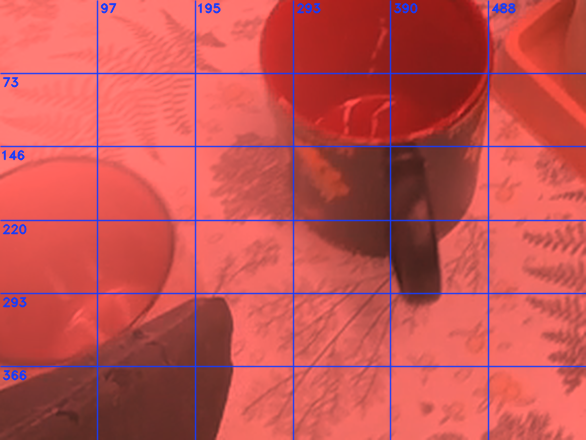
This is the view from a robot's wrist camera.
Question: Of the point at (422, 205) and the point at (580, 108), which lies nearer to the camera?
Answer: The point at (422, 205)

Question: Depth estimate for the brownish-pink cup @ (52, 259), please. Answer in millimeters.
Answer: About 396mm

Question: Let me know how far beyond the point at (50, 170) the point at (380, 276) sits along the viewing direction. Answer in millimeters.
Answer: About 90mm

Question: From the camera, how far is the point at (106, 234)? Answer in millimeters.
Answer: About 399mm

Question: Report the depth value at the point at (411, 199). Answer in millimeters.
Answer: About 369mm

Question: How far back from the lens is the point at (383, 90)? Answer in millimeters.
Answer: About 492mm

